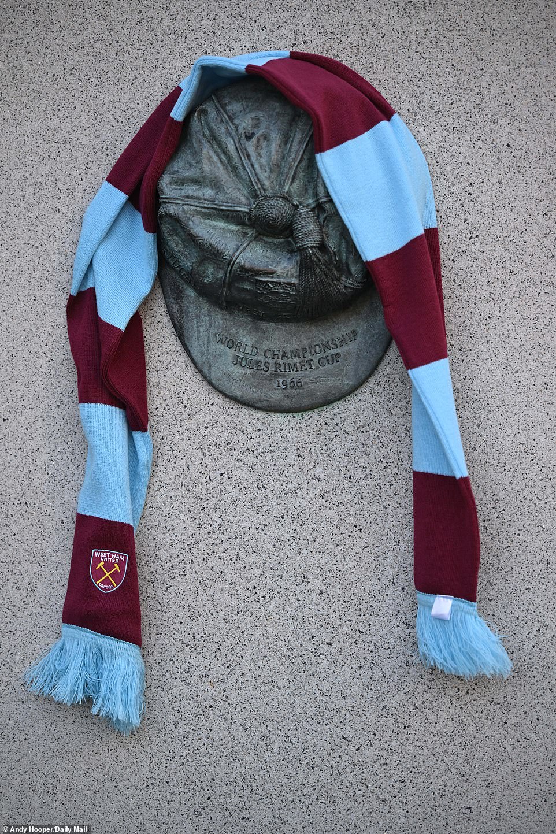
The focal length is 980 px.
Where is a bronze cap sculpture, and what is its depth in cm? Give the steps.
Pixel: (263, 258)
Endpoints: (215, 92), (307, 408)
Apparent size = √((307 − 215)² + (408 − 92)²) = 329 px
Real size ≈ 36.2 cm
Depth = focal length × real size ÷ apparent size = 980 × 36.2 ÷ 329 = 107.8 cm
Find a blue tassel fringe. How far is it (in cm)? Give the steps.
Pixel: (92, 675)
Endpoints: (44, 655), (143, 696)
Apparent size = √((143 − 44)² + (696 − 655)²) = 107 px
Real size ≈ 11.6 cm
Depth = focal length × real size ÷ apparent size = 980 × 11.6 ÷ 107 = 106.2 cm
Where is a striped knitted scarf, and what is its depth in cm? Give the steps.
Pixel: (120, 397)
Endpoints: (135, 727), (330, 62)
Apparent size = √((330 − 135)² + (727 − 62)²) = 693 px
Real size ≈ 76.0 cm
Depth = focal length × real size ÷ apparent size = 980 × 76.0 ÷ 693 = 107.5 cm
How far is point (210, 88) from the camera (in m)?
1.10
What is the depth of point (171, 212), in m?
1.09
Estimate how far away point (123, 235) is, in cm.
113.4
